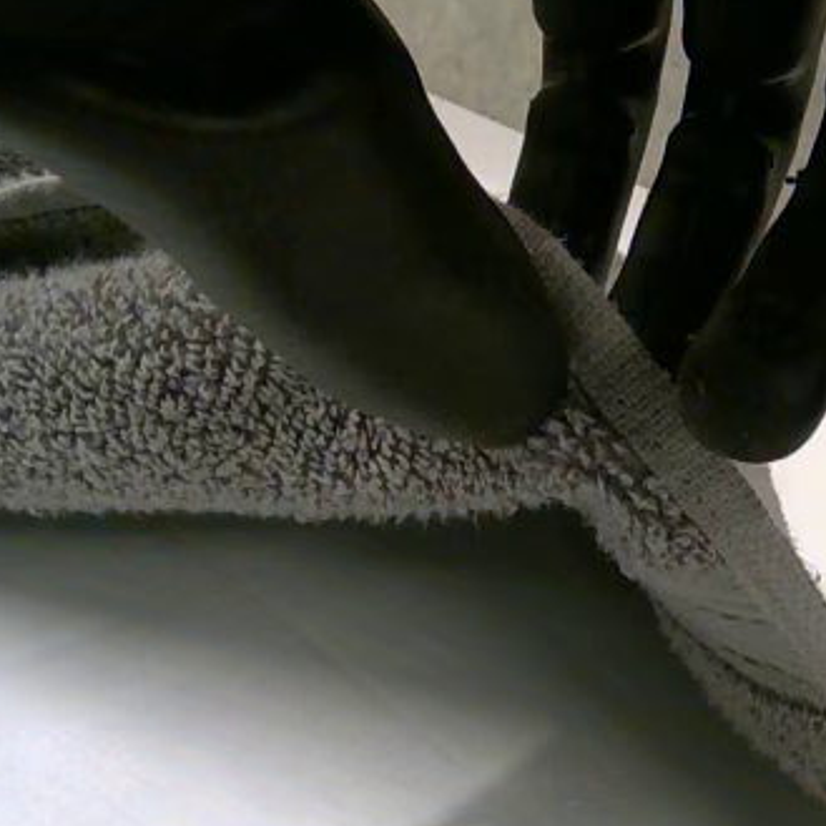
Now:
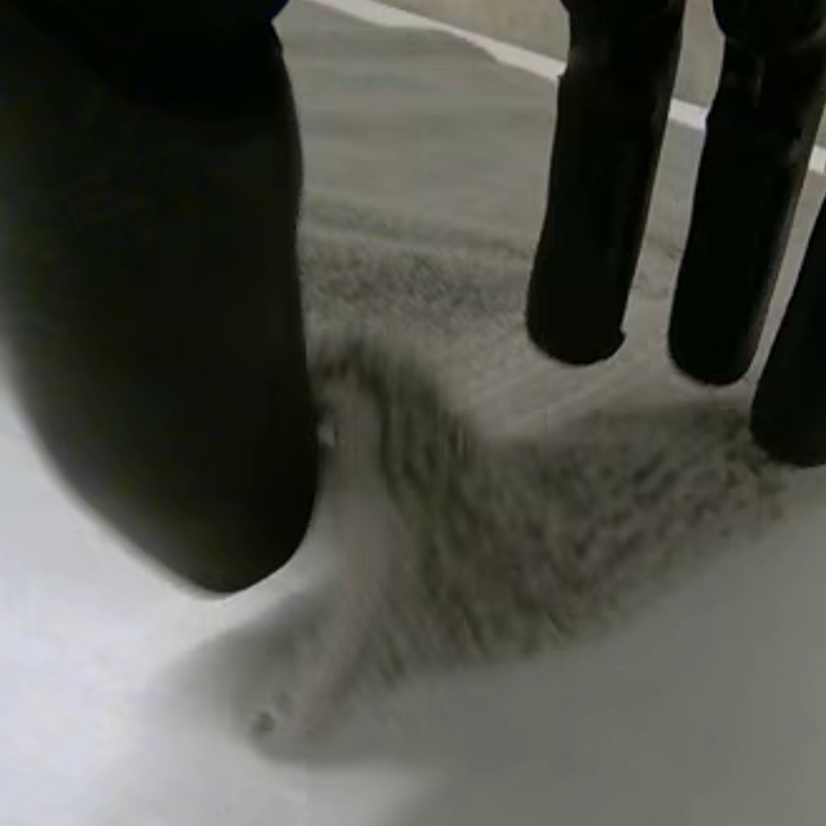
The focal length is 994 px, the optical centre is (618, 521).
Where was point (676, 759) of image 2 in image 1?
out of view
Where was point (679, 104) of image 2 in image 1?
hidden
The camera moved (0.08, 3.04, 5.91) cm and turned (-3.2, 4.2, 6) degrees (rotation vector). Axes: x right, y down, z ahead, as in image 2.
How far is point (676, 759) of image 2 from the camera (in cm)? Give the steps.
Same point in image 1: out of view, so can't triangulate
Estimated depth: about 12.4 cm
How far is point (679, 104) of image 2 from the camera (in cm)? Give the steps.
Same point in image 1: hidden, so can't triangulate
Estimated depth: about 62.0 cm
